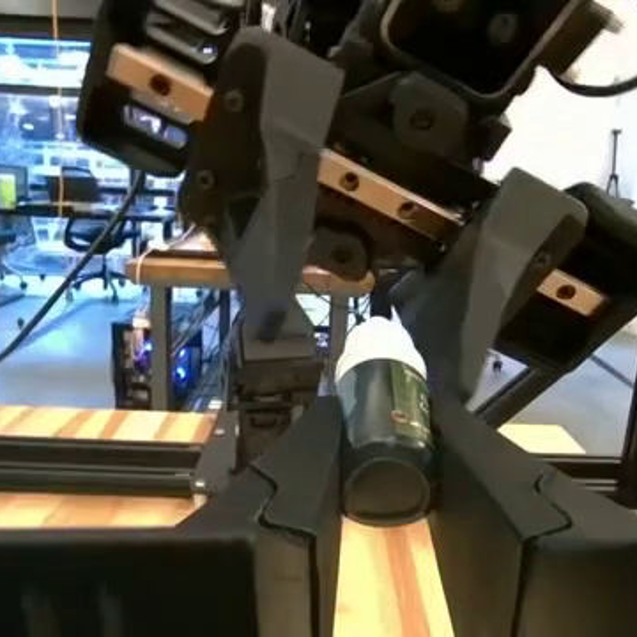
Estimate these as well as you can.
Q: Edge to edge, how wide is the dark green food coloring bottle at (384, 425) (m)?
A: 0.014 meters.
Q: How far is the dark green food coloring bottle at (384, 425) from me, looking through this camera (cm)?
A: 8.8 centimeters.
